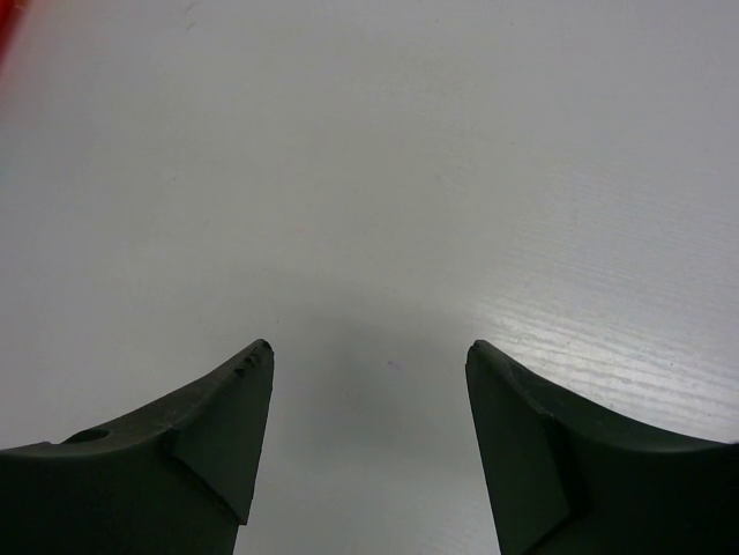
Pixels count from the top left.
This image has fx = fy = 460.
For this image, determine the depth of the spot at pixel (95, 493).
5 cm

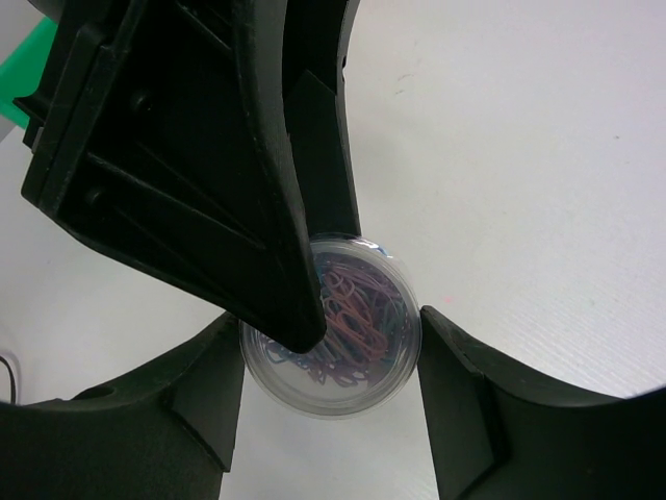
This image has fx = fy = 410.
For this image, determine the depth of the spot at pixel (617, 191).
30 cm

